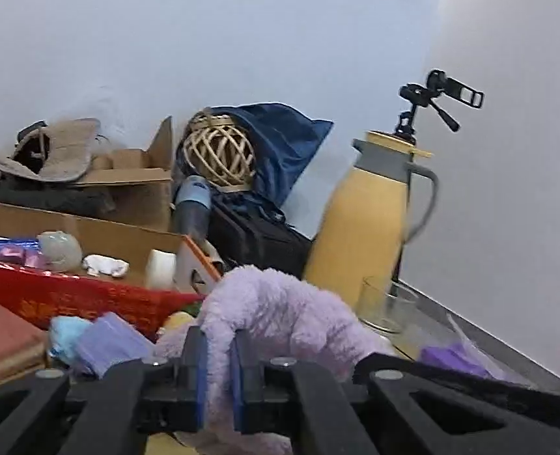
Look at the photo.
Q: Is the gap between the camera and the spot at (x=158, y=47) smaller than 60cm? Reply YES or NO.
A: NO
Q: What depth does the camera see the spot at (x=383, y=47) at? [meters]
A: ~1.531m
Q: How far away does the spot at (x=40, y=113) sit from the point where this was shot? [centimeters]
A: ~106.9cm
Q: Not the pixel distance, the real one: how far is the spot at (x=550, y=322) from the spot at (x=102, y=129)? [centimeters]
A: ~205.9cm
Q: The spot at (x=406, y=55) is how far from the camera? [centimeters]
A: ~159.0cm
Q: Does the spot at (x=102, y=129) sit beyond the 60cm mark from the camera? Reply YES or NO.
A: YES
